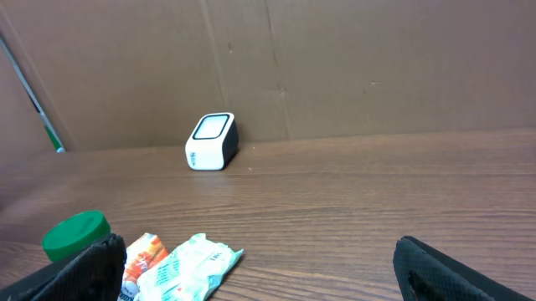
Query: Give the vector from the gripper fingertips to the green-lidded jar in inches, in the camera frame with x right, y down, z forward.
Result: -8.3, 2.3, 8.7
Query: Could you estimate the x, y, z coordinates of the packet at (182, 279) relative to the camera? I'd like them in inches, and the axes are x right, y down, z forward.
Result: -3.6, 5.6, 11.7
